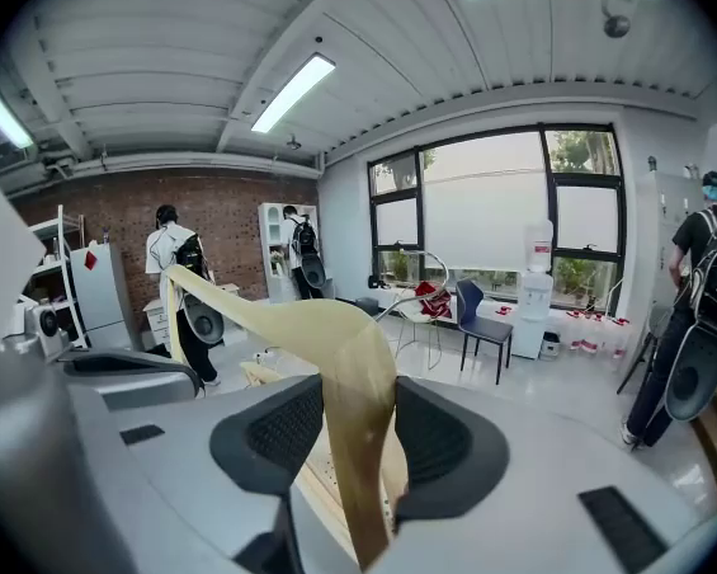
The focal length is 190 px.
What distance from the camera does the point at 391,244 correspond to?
10.484 ft

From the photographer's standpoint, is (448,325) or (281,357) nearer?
(281,357)

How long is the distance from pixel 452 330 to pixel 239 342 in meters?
2.996

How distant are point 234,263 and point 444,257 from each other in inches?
128.46

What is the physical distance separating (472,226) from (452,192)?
21.77 inches

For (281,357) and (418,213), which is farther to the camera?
(418,213)

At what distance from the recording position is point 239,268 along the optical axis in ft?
9.410

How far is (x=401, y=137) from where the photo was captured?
2.309 meters

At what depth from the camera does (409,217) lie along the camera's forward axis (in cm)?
285.7

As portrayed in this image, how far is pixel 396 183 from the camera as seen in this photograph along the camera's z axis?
112.66 inches

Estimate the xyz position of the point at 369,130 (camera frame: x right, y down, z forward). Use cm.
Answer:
(17.2, -242.3, 247.4)

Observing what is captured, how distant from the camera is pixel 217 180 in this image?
7.794 ft

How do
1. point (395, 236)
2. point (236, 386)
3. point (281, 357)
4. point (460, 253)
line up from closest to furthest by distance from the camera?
point (236, 386)
point (281, 357)
point (460, 253)
point (395, 236)

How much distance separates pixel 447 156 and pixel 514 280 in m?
1.894

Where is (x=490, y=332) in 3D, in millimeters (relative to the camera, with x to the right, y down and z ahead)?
(1100, 381, 1402)

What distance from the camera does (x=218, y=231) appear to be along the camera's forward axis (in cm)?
254.8

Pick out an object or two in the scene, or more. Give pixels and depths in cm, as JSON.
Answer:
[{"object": "brick wall", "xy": [234, 230], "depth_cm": 271.1}]

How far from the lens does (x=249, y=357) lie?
2.114 meters
